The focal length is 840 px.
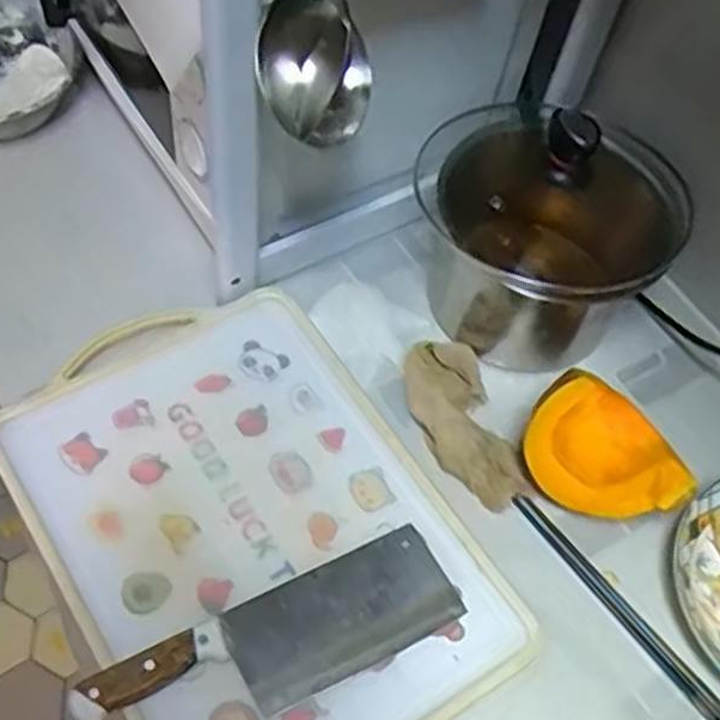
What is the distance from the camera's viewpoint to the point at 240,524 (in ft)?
2.053

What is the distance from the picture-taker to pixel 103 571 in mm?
604

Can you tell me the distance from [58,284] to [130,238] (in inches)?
5.61

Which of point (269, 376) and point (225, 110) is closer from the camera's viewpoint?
point (225, 110)

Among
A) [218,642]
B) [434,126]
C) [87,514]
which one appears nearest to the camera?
[218,642]

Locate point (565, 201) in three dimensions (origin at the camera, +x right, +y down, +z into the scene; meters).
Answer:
(0.174, -0.133, 0.756)

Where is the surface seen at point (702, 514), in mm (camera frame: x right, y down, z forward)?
(265, 123, 668)

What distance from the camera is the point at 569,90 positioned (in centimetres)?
79.5

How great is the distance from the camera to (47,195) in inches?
38.94

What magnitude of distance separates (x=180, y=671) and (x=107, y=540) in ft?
0.409

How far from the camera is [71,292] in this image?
1.129 meters

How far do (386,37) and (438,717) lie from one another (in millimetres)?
507

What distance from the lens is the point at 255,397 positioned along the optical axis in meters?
0.691

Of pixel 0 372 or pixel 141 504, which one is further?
pixel 0 372

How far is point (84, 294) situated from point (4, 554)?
0.497 metres

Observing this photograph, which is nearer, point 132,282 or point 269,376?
point 269,376

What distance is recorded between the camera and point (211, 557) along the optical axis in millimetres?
607

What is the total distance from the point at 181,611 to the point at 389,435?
0.219 m

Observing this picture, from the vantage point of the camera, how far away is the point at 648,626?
638 mm

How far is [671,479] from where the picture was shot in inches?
25.04

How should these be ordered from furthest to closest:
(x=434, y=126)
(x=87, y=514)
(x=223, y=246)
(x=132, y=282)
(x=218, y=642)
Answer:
(x=132, y=282)
(x=434, y=126)
(x=223, y=246)
(x=87, y=514)
(x=218, y=642)

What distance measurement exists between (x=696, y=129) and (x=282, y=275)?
43.7 centimetres

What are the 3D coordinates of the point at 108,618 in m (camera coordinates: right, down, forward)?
(-0.182, 0.187, 0.581)
